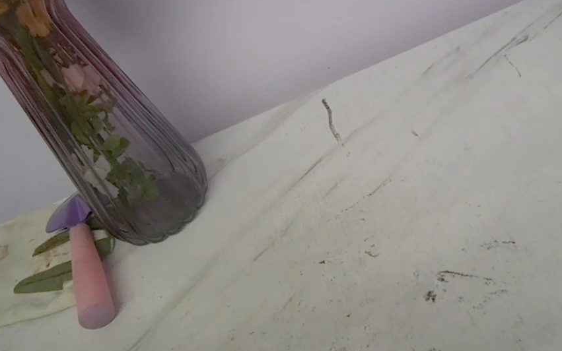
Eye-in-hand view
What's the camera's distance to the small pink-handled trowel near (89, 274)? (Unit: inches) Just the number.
15.0

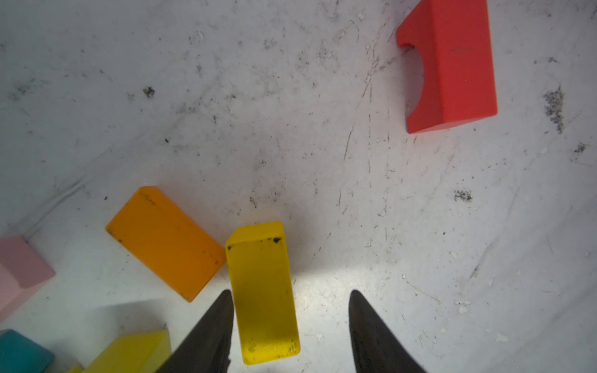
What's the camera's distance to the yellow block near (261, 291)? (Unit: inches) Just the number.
4.1

